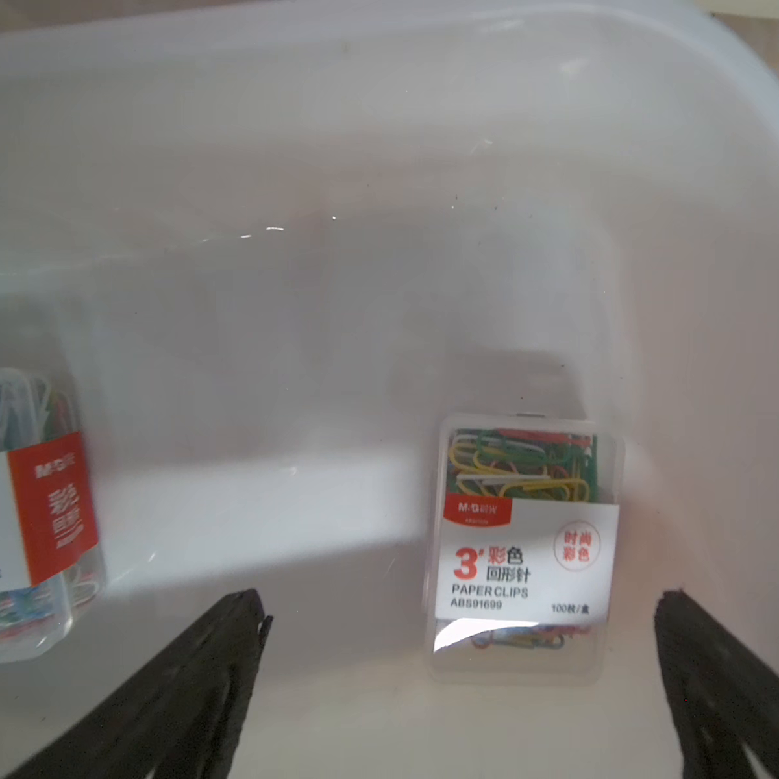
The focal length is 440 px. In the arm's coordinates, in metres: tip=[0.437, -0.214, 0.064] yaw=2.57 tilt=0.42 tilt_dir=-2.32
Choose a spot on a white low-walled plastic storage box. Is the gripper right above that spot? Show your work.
White low-walled plastic storage box: at (325, 222)
Going straight down, the gripper lands at: (442, 576)
Error right in the image: about -0.032 m
Error up in the image: about 0.090 m
Image right, in the arm's axes = (cos(yaw), sin(yaw)) = (cos(2.57), sin(2.57)) = (-0.841, 0.541)
Image up, in the arm's axes = (-sin(yaw), cos(yaw)) = (-0.541, -0.841)
Move = error right * image right + error up * image up = -0.032 * (-0.841, 0.541) + 0.090 * (-0.541, -0.841) = (-0.022, -0.093) m
New position = tip + move = (0.437, -0.214) + (-0.022, -0.093) = (0.415, -0.307) m
Length of the move = sqrt((-0.022)^2 + (-0.093)^2) = 0.096 m
Lined up (within 0.02 m)? 0.096 >= 0.02, so no
